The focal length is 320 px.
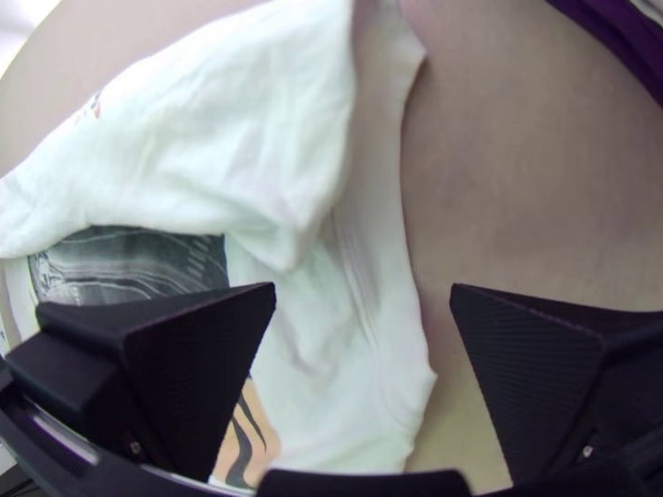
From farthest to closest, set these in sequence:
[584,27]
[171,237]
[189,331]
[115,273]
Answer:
[115,273], [171,237], [584,27], [189,331]

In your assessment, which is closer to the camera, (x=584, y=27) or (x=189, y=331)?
(x=189, y=331)

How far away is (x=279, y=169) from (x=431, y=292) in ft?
0.286

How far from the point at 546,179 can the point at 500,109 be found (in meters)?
0.039

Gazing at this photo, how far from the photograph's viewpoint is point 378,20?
124mm

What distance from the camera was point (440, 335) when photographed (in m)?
0.143

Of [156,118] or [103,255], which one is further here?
[103,255]

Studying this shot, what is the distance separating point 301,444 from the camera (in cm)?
17.1

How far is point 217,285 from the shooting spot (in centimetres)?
16.9

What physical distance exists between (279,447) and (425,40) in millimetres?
255

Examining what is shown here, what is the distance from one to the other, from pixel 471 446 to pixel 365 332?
102mm

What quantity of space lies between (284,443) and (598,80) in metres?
0.277

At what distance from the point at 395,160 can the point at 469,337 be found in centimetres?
8.2

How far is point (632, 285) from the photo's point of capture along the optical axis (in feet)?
0.360

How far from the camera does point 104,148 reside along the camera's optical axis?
12.0cm

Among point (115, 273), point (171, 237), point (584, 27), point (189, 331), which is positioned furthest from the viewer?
point (115, 273)

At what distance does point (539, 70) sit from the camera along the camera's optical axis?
0.353ft

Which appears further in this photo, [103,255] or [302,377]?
[103,255]

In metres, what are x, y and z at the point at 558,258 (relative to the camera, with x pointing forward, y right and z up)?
(0.121, 0.106, -0.008)

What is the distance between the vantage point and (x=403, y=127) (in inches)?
5.16

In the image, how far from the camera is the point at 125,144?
0.116m

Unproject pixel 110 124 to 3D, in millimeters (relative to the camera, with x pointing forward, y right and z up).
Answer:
(115, -107, 54)

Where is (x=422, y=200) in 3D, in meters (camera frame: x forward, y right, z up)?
(0.135, 0.040, 0.021)
